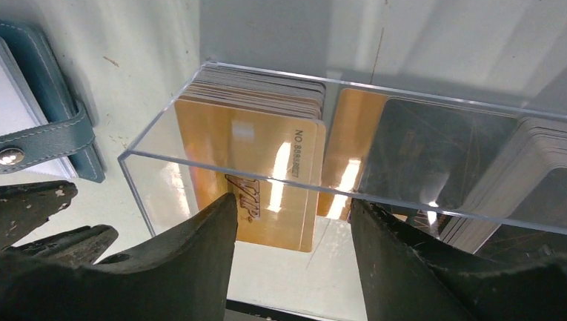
[request] Which one's further back, the surface at column 496, row 144 or the surface at column 144, row 149?
[reply] the surface at column 496, row 144
[request] Please tell me the depth of the surface at column 377, row 250 as seen from the camera. In inches, please.
[reply] approximately 3.9 inches
[request] How far into the scene is the surface at column 20, row 195, counting from the camera, in inches?
[reply] approximately 5.2 inches
[request] Find the depth of the surface at column 436, row 32. In inches, please.
[reply] approximately 4.5 inches
[request] Find the real distance, not the image one, between the surface at column 496, row 144 and the surface at column 144, row 149. In inches, please.
[reply] approximately 5.5 inches
[request] Work out how far the surface at column 230, row 157 is from the camera's viewpoint. In inches, please.
[reply] approximately 5.1 inches
